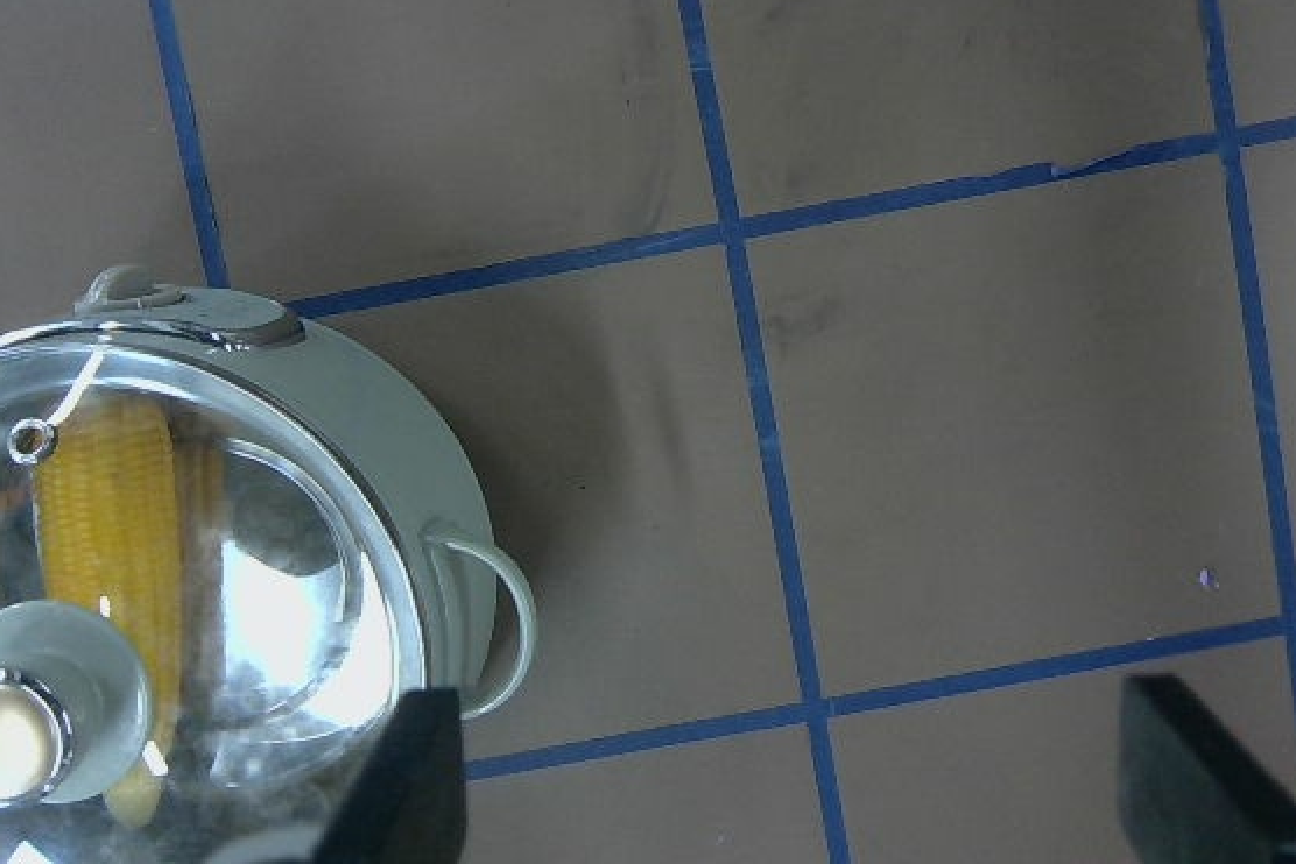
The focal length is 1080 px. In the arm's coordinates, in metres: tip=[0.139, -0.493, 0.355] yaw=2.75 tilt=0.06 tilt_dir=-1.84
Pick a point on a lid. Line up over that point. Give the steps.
Lid: at (187, 632)
Spot straight below the gripper: (736, 405)
Gap right in the image ≈ -0.202 m
Gap up in the image ≈ -0.064 m
Image right, in the arm's axes = (cos(yaw), sin(yaw)) = (cos(2.75), sin(2.75)) = (-0.924, 0.382)
Image up, in the arm's axes = (-sin(yaw), cos(yaw)) = (-0.382, -0.924)
Move = gap right × image right + gap up × image up = -0.202 × (-0.924, 0.382) + (-0.064) × (-0.382, -0.924) = (0.211, -0.018) m
Target = tip + move = (0.139, -0.493) + (0.211, -0.018) = (0.350, -0.511) m
Distance to move = √(0.211² + (-0.018)²) = 0.212 m
Lined up before moving (within 0.02 m)? 0.212 ≥ 0.02, so no
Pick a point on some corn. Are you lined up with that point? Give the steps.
Corn: at (103, 492)
Spot straight below the gripper: (736, 405)
Gap right in the image ≈ -0.229 m
Gap up in the image ≈ -0.012 m
Image right, in the arm's axes = (cos(yaw), sin(yaw)) = (cos(2.75), sin(2.75)) = (-0.924, 0.382)
Image up, in the arm's axes = (-sin(yaw), cos(yaw)) = (-0.382, -0.924)
Move = gap right × image right + gap up × image up = -0.229 × (-0.924, 0.382) + (-0.012) × (-0.382, -0.924) = (0.216, -0.076) m
Target = tip + move = (0.139, -0.493) + (0.216, -0.076) = (0.355, -0.569) m
Distance to move = √(0.216² + (-0.076)²) = 0.229 m
Lined up (within 0.02 m)? 0.229 ≥ 0.02, so no
